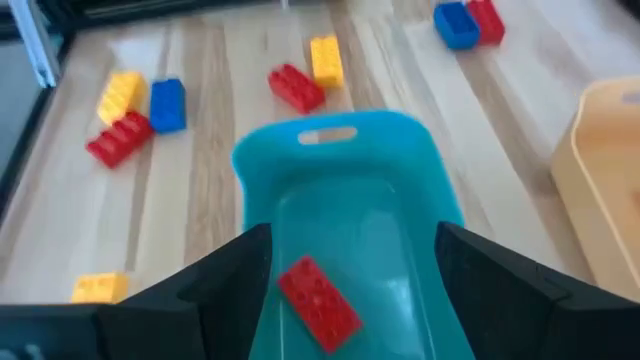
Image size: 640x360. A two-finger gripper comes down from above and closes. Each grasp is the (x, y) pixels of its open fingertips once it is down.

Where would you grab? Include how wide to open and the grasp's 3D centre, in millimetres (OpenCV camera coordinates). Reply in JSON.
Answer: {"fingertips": [[266, 80], [321, 111]], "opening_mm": 83, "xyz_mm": [-35, -94, 361]}

